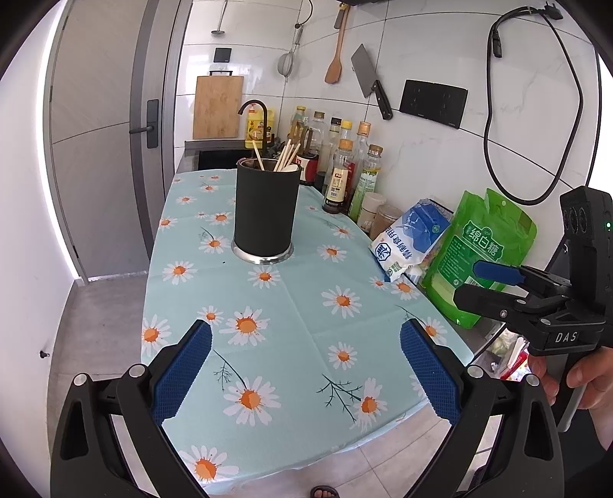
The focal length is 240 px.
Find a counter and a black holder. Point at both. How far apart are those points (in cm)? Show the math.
Counter: pixel (291, 307), depth ~ 34.2 cm
Black holder: pixel (267, 209), depth ~ 36.2 cm
Difference across the image ~ 15.3 cm
Depth difference = 36.2 - 34.2 = 2.0 cm
Straight-line distance = sqrt(difference across the image**2 + depth difference**2) = sqrt(15.3**2 + 2.0**2) = 15.4 cm
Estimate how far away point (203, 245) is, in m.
0.425
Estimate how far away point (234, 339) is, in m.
0.279
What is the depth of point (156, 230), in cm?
130.0
